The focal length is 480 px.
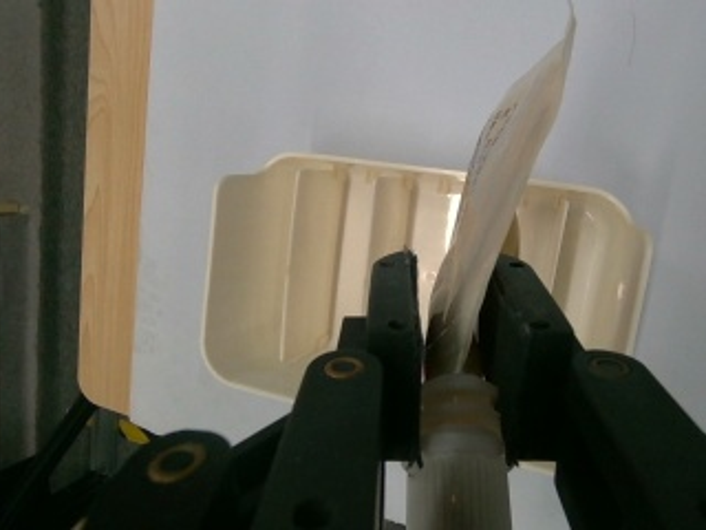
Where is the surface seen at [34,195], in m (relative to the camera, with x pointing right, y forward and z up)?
(-0.849, 1.358, 0.186)

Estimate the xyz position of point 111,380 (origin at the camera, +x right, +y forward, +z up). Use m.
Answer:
(-0.241, 0.503, -0.117)

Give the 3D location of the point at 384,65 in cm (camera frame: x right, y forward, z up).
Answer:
(2.3, 33.2, 13.9)

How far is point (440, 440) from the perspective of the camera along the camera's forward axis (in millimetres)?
78

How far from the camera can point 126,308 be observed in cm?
48.1

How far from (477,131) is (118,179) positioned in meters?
0.34

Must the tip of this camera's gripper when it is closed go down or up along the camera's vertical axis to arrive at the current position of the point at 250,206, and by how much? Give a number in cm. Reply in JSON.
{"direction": "up", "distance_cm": 4.5}

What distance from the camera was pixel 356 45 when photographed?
13.29 inches

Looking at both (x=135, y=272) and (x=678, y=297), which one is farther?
(x=135, y=272)

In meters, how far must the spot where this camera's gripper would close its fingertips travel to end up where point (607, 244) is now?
0.23

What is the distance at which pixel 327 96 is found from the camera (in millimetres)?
352

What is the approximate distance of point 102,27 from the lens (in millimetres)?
445

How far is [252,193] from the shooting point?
31.1cm

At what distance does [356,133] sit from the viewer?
0.35m

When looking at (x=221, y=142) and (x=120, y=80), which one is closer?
(x=221, y=142)

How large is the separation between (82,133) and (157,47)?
1.02m

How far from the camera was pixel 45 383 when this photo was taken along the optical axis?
144.0 centimetres

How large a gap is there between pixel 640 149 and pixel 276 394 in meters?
0.27

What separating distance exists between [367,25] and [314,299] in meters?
0.20

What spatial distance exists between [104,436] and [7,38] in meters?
1.07

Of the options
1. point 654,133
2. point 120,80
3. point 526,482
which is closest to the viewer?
point 654,133

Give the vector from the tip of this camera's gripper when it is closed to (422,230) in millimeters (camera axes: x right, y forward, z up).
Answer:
(29, 221, 32)

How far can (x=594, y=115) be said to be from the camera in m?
0.28

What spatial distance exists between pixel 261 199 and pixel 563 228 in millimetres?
196

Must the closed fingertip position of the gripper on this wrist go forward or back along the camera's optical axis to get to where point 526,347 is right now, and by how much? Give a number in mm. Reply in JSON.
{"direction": "back", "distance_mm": 37}

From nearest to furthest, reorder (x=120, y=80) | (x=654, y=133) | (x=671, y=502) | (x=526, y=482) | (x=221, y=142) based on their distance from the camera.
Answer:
(x=671, y=502)
(x=654, y=133)
(x=526, y=482)
(x=221, y=142)
(x=120, y=80)

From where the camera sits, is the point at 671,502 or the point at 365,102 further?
the point at 365,102
